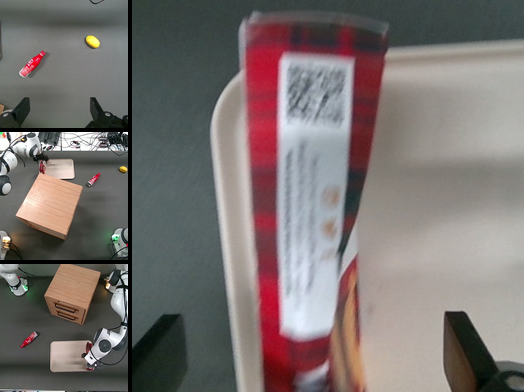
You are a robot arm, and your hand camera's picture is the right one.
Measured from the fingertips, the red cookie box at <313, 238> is 0.06 metres away.
